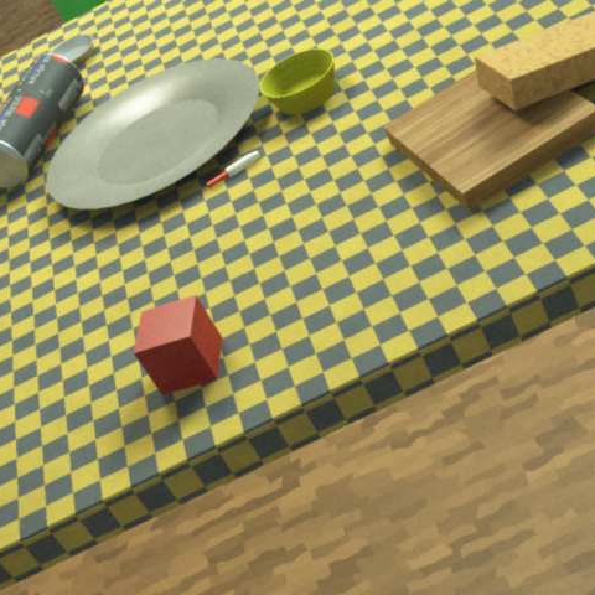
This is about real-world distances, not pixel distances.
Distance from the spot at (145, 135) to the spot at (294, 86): 13.3 centimetres
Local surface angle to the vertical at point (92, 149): 69 degrees
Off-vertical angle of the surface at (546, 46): 78 degrees
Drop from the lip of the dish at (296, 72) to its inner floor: 2.0 centimetres
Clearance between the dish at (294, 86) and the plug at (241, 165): 4.6 centimetres
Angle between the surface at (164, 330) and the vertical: 90 degrees
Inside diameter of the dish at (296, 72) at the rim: 6.0 centimetres
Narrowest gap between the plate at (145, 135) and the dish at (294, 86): 0.6 centimetres
